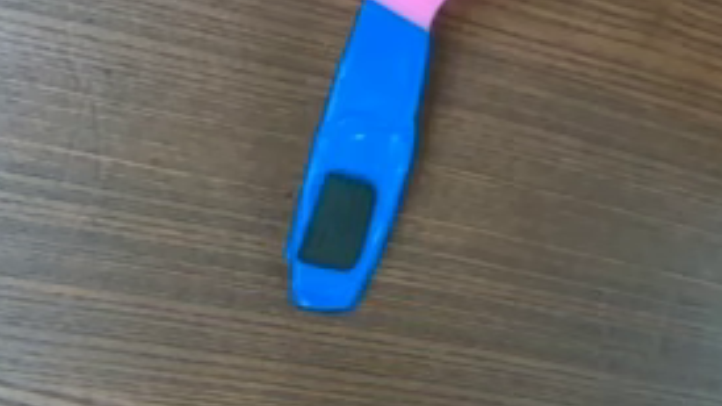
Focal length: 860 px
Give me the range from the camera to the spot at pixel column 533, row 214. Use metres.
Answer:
approximately 0.241 meters
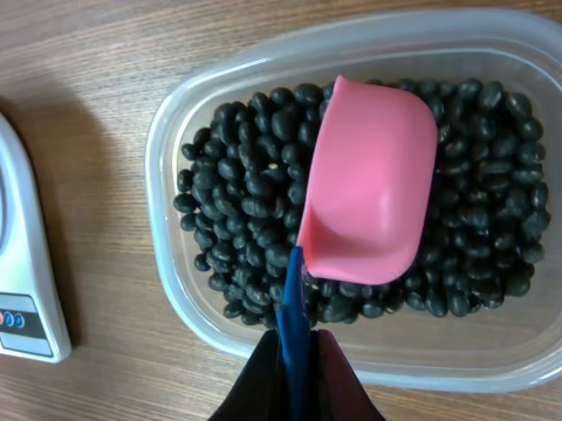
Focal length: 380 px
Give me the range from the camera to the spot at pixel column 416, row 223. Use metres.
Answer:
approximately 0.114 meters
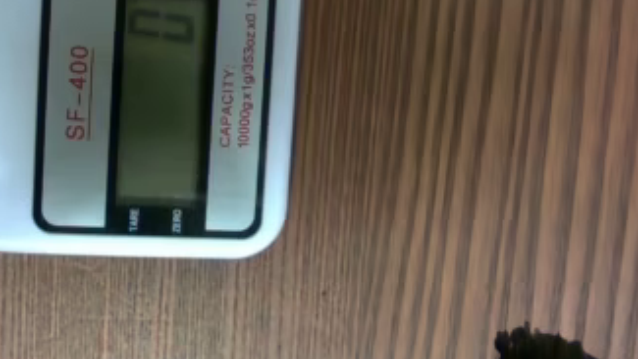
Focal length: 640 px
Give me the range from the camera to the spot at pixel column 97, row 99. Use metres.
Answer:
approximately 0.144 meters
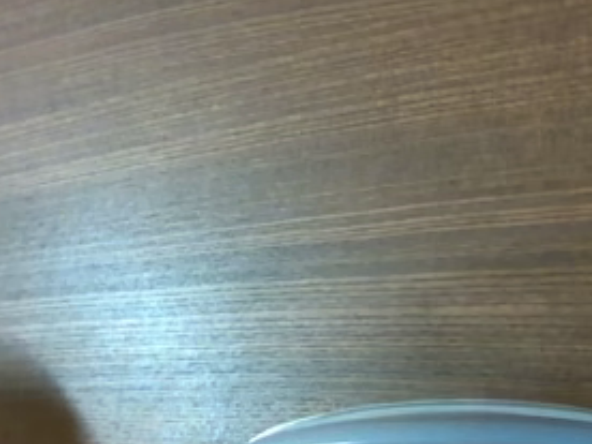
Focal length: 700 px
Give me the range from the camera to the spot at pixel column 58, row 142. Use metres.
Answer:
approximately 0.358 meters
